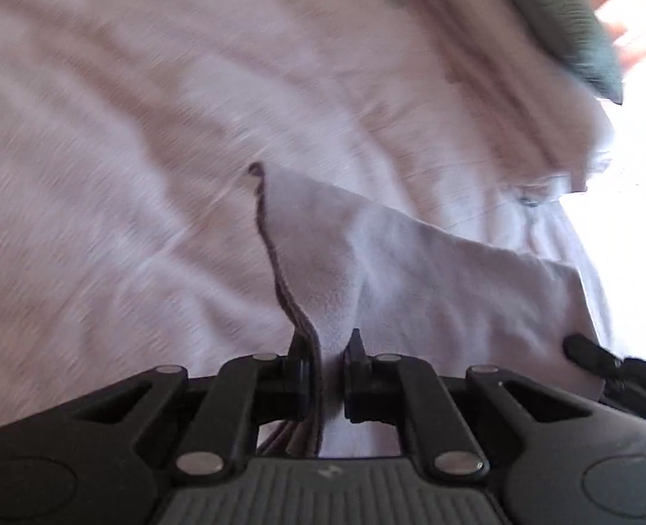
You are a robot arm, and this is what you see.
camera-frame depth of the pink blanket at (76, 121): 23.3 centimeters
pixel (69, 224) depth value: 20.4 centimeters
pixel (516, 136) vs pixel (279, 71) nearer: pixel (279, 71)
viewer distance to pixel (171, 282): 23.9 centimeters
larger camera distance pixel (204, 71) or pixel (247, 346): pixel (204, 71)
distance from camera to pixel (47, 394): 16.6 centimeters
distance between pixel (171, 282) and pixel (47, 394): 9.7 centimeters
